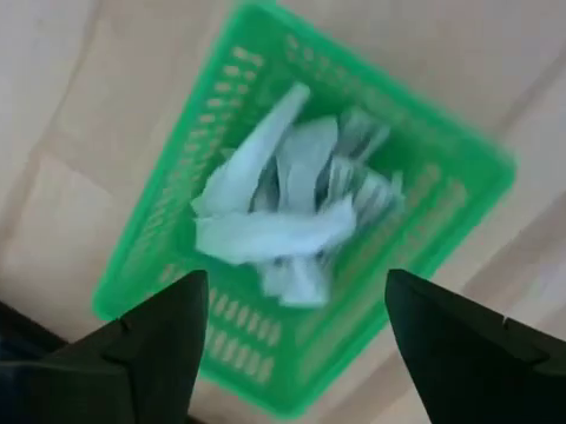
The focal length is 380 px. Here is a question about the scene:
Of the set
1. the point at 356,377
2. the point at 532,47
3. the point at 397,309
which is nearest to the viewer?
the point at 397,309

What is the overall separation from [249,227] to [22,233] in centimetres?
15.3

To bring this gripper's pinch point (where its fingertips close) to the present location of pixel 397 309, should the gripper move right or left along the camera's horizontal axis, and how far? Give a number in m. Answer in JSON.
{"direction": "right", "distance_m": 0.026}

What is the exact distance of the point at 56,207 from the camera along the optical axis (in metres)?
0.217

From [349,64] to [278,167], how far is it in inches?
2.50

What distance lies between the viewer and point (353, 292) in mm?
189

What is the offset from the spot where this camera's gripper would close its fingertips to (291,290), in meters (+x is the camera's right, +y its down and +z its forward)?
(0.000, 0.016, 0.066)

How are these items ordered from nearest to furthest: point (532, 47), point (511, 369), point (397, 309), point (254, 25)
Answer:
point (511, 369) → point (397, 309) → point (254, 25) → point (532, 47)

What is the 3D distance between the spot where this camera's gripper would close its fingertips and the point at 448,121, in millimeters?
75

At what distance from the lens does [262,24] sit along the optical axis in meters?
0.131

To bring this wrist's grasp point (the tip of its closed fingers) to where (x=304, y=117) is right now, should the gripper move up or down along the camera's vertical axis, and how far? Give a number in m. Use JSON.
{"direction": "up", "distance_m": 0.066}

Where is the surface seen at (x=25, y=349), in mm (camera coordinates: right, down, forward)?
(-160, 86, 225)

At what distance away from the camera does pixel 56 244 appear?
0.741ft

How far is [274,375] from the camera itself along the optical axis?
0.196 m

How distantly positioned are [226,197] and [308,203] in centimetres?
3.9

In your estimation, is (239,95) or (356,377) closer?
(239,95)

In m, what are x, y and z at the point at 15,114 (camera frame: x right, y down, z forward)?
(-0.146, -0.053, 0.198)

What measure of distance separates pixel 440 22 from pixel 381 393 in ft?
0.684

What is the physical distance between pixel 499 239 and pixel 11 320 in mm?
295

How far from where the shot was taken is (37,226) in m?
0.223

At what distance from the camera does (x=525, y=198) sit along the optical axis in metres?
0.190

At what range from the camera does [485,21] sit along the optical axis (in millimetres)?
166

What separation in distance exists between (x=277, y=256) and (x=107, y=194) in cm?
10.8

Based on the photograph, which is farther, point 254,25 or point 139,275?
point 139,275

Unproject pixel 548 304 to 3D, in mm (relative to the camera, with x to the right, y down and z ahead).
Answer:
(140, 49, 208)

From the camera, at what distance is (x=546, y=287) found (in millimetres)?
205

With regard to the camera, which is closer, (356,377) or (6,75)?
(6,75)
